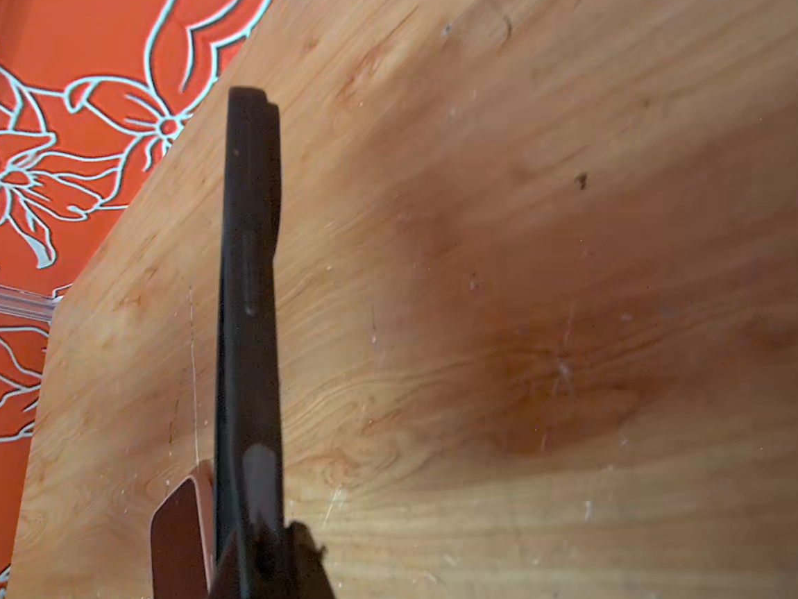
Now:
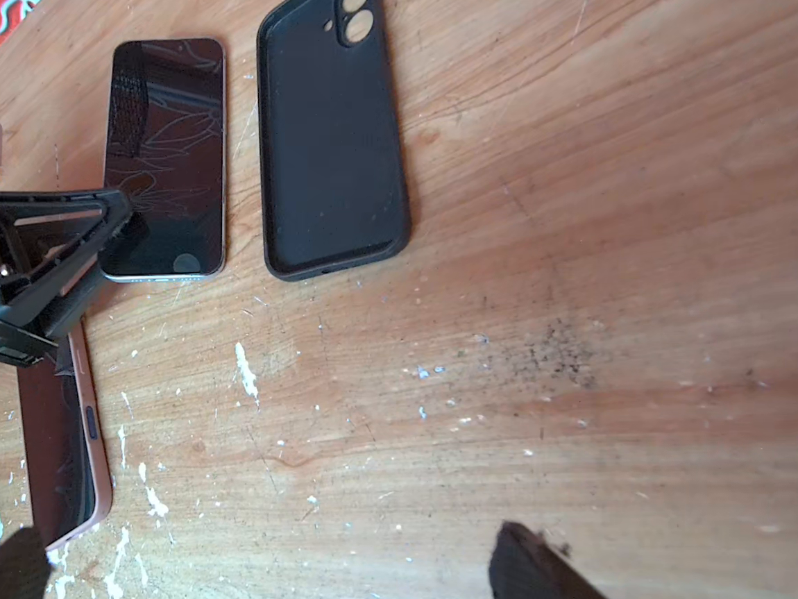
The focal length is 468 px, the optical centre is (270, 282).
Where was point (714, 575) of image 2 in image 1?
out of view
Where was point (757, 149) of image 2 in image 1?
out of view
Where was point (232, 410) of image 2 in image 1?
out of view
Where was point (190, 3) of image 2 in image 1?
[323, 128]
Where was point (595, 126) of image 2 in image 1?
out of view
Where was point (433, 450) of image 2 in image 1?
out of view
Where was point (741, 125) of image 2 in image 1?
out of view
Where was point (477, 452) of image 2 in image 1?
out of view
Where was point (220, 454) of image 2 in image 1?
out of view
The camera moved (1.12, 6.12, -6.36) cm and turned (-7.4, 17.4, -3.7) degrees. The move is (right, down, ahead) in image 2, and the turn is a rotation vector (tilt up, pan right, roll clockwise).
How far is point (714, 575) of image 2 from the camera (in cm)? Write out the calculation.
In image 1: out of view, so can't triangulate
Estimated depth: about 13.0 cm
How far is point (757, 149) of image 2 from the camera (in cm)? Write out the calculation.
In image 1: out of view, so can't triangulate
Estimated depth: about 14.1 cm
